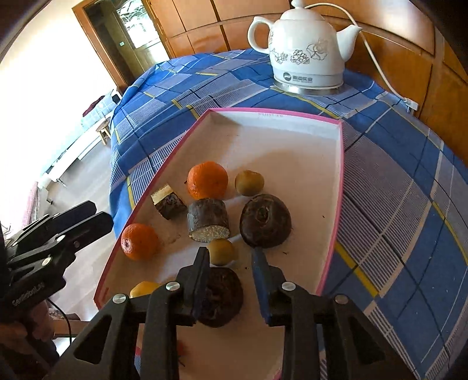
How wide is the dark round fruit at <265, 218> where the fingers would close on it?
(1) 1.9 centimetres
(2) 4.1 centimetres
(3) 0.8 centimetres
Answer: 2
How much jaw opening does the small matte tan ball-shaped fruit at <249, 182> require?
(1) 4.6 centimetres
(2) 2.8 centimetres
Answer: 2
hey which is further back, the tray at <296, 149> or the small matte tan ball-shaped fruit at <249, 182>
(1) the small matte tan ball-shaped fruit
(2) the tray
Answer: 2
